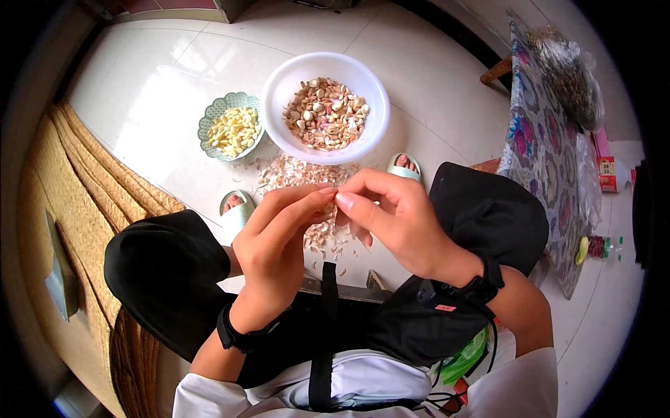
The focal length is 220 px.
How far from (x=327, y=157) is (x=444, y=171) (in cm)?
29.4

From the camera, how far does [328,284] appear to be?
431 millimetres

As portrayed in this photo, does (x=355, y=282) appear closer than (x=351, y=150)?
No

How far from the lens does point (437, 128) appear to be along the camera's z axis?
0.610m

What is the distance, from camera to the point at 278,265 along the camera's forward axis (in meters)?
0.147

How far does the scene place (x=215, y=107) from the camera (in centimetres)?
52.7

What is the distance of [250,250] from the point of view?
14.0cm

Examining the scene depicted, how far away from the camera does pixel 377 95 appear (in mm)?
505

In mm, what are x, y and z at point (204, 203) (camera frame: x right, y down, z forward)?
(-363, -34, 583)

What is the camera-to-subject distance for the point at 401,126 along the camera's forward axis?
0.603 metres

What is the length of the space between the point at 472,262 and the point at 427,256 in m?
0.052

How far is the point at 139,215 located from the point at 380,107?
771 mm

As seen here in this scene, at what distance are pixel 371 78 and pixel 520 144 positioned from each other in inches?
16.33

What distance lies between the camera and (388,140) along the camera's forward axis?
1.997 ft

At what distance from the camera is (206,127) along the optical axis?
535mm

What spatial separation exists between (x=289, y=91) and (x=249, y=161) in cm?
24.1

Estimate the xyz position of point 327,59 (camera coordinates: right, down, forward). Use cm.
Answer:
(1.2, -43.6, 48.8)

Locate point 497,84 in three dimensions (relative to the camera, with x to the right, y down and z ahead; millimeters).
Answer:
(794, -595, 589)

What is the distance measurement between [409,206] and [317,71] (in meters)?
0.582
